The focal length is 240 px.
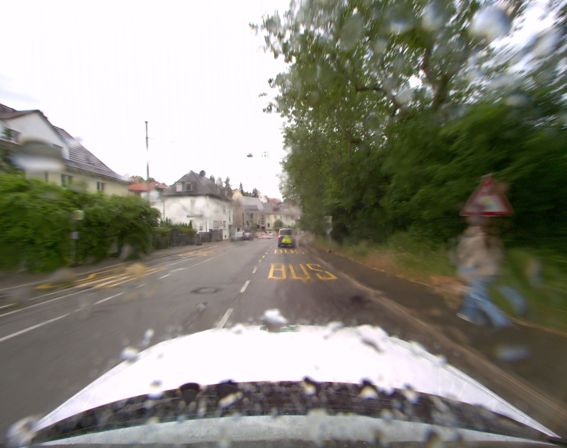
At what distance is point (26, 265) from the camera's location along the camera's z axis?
9.34 m

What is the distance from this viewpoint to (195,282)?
744cm

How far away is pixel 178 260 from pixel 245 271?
6.10 meters

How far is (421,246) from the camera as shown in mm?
8873

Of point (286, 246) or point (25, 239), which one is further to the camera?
point (286, 246)

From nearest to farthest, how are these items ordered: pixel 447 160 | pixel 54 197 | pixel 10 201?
pixel 447 160 < pixel 10 201 < pixel 54 197

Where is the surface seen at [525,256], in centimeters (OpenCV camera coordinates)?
(579, 78, 601)

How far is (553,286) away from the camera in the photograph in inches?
175

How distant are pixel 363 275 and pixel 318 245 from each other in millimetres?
15584

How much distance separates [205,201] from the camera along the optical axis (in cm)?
3837

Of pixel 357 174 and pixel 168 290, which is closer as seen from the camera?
pixel 168 290

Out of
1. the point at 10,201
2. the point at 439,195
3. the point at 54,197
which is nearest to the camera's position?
the point at 439,195

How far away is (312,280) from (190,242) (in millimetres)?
21997

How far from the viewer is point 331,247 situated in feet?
58.5

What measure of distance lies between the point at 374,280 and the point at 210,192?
113 feet

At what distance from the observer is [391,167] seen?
812cm

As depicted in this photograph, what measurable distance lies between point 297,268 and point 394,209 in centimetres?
462

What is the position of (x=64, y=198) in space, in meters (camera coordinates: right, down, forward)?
(-9.52, -1.08, 10.36)

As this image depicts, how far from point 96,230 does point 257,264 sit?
28.4 feet

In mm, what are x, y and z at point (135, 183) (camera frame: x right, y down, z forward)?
(-17949, -4844, 29179)

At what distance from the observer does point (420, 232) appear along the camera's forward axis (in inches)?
355

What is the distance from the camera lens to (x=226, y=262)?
491 inches

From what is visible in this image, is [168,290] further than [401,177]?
No
